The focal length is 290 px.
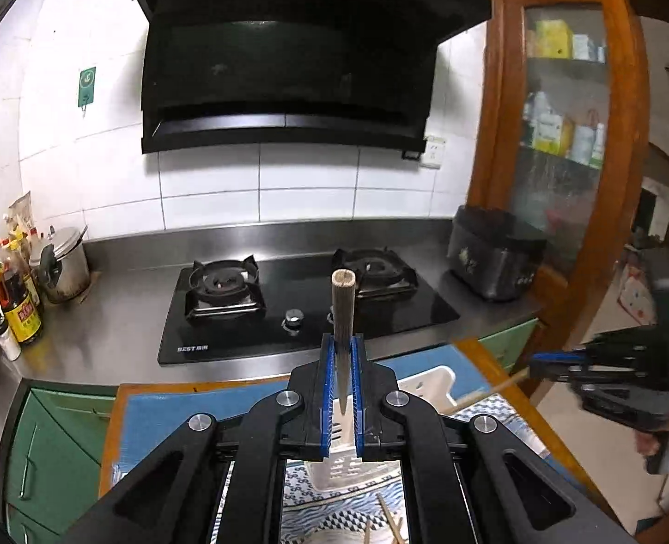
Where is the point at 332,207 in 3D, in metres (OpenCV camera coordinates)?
(-0.006, -0.224, 0.969)

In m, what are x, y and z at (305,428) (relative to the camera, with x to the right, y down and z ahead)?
(-0.008, 0.044, 0.072)

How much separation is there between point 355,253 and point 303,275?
0.178 meters

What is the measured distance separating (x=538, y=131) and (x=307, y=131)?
0.836 metres

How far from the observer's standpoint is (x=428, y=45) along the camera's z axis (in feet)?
2.194

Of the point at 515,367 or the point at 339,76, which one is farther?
the point at 515,367

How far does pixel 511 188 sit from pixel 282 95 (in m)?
0.891

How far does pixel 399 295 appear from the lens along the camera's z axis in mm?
788

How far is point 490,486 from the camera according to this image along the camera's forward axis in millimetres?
43

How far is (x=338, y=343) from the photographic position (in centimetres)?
11.5

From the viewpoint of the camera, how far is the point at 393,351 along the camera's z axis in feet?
1.953

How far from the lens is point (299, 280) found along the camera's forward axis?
830 millimetres

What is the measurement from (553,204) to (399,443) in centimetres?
106.4

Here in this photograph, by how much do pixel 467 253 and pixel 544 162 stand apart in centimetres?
48.4

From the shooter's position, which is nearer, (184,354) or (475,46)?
(184,354)

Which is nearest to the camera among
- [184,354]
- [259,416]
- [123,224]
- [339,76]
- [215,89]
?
[259,416]

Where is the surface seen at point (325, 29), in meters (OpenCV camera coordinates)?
(-0.032, -0.677, 0.585)

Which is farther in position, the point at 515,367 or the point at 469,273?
the point at 515,367

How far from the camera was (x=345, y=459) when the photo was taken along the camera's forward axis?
0.253 metres

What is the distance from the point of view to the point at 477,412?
41.1 centimetres

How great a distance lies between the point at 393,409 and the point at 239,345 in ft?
1.833

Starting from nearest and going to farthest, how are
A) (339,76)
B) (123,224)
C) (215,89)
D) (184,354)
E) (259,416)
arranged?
(259,416)
(184,354)
(215,89)
(339,76)
(123,224)

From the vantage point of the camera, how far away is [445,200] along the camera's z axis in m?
1.087
